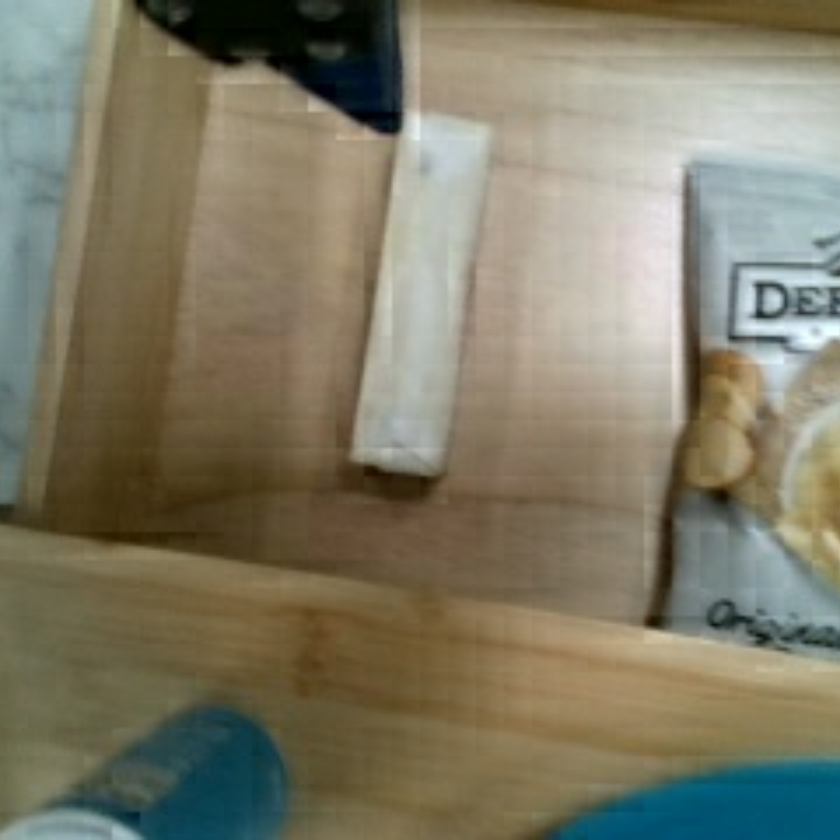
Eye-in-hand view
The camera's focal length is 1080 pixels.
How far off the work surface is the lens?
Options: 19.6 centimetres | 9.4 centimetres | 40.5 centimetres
40.5 centimetres
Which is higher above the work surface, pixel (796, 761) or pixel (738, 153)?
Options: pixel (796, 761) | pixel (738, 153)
pixel (796, 761)
